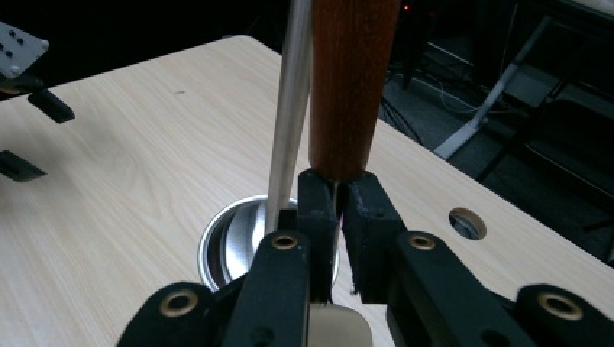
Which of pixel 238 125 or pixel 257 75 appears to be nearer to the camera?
pixel 238 125

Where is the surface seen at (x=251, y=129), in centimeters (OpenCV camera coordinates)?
(-10.4, -8.3, 59.3)

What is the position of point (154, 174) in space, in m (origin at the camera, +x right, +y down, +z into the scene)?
(-0.228, 0.002, 0.470)

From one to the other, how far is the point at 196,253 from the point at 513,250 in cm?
43.8

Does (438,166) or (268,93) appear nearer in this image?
(438,166)

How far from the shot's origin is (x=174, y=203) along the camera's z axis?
1.421 ft

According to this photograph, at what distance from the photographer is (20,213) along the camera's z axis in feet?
1.270

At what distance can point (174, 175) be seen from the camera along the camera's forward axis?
0.472m

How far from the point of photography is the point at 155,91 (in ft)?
2.132

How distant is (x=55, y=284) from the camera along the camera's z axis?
0.323 meters

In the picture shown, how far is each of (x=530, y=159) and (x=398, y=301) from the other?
4.832ft

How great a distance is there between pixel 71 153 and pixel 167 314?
0.544 meters

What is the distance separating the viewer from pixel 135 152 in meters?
0.500

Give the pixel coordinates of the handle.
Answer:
(348,80)

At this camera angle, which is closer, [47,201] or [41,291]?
[41,291]

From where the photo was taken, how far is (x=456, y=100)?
93.72 inches

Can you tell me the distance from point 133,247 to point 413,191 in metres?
0.414

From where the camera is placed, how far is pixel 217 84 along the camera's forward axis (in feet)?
2.318
